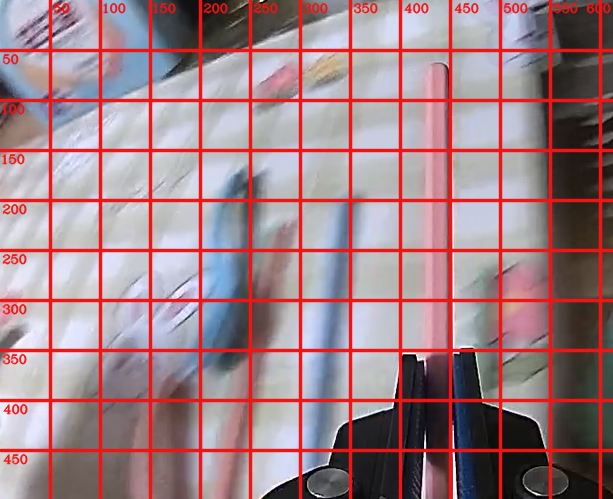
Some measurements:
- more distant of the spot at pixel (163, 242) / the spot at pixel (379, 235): The spot at pixel (163, 242).
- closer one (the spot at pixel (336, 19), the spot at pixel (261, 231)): The spot at pixel (261, 231).
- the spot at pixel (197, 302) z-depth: 31.3 cm.
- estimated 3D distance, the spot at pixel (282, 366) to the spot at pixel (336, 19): 30.8 cm.
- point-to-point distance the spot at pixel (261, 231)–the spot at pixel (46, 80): 54.8 cm.
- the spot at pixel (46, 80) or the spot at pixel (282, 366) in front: The spot at pixel (282, 366).
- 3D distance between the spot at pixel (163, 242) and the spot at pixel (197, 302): 7.4 cm.
